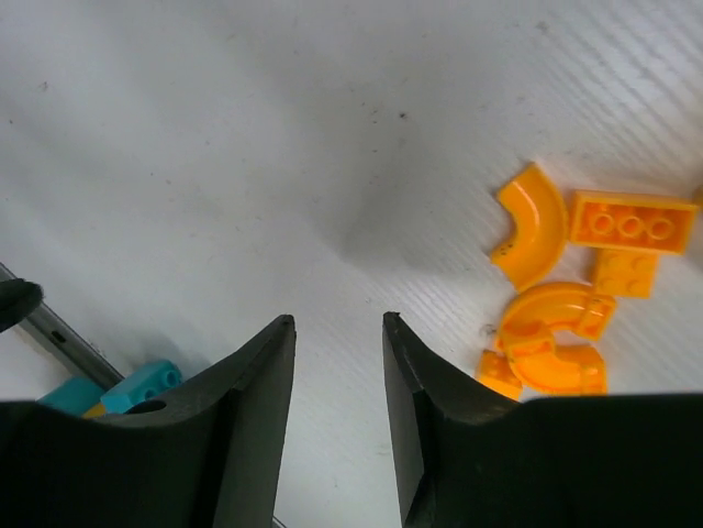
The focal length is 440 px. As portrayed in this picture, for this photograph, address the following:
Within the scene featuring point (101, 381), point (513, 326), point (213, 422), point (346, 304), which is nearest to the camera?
point (213, 422)

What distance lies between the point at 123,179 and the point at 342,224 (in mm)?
107

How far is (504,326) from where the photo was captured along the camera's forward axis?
16.0 cm

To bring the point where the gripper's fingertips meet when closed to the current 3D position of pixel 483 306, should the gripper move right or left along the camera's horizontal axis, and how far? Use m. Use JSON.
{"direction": "right", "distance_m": 0.055}

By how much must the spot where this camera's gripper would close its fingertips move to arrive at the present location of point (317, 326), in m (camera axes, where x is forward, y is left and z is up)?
(0.046, 0.011, -0.007)

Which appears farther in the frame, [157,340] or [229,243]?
[157,340]

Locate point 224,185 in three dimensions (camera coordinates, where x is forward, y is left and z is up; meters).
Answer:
(0.183, 0.054, 0.034)

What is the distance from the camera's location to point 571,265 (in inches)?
5.95

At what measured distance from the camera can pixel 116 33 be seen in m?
0.172

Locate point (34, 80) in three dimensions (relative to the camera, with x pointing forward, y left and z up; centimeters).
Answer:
(19.3, 14.3, 8.4)

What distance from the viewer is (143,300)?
22.3 centimetres

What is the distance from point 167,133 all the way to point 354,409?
0.149 metres

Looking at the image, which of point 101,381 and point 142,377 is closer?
point 142,377

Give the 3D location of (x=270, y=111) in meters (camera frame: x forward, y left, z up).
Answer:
(0.164, 0.031, 0.059)

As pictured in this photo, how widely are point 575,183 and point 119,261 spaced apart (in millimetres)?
208

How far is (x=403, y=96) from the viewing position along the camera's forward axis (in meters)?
0.148

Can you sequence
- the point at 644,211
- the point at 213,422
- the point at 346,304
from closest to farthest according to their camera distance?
the point at 213,422
the point at 644,211
the point at 346,304

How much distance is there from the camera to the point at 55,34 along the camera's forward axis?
181 millimetres

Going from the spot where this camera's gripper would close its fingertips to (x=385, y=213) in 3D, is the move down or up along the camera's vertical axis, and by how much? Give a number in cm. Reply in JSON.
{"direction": "up", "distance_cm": 3.9}

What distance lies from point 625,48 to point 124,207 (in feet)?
0.677

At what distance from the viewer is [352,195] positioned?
0.167 m

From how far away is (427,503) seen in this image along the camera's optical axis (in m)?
0.067

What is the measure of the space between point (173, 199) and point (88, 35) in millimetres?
73

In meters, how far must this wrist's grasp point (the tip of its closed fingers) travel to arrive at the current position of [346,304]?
0.037

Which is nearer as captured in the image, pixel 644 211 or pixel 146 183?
pixel 644 211

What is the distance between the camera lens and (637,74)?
12.5 centimetres
